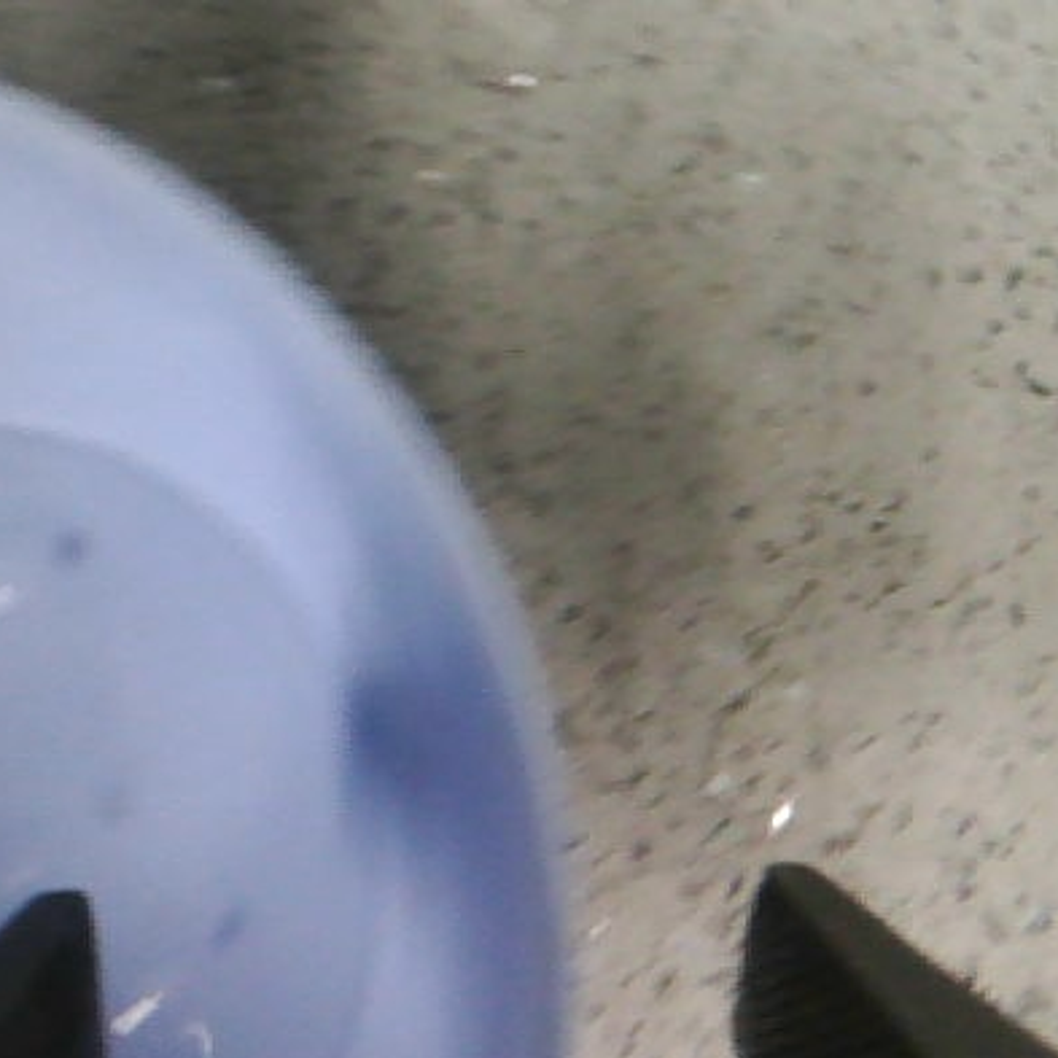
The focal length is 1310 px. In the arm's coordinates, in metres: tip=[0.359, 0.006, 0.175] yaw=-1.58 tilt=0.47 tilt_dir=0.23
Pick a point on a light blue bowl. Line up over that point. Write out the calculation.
Light blue bowl: at (14, 553)
Where the gripper would land: (446, 958)
Error right in the picture ≈ -0.056 m
Error up in the picture ≈ 0.045 m
Picture right, in the arm's axes = (cos(yaw), sin(yaw)) = (cos(-1.58), sin(-1.58)) = (-0.009, -1.000)
Picture up, in the arm's axes = (-sin(yaw), cos(yaw)) = (1.000, -0.009)
Move = error right * picture right + error up * picture up = -0.056 * (-0.009, -1.000) + 0.045 * (1.000, -0.009) = (0.046, 0.056) m
New position = tip + move = (0.359, 0.006) + (0.046, 0.056) = (0.405, 0.062) m
Length of the move = sqrt(0.046^2 + 0.056^2) = 0.072 m
Lined up to begin with (within 0.02 m)? 0.072 >= 0.02, so no
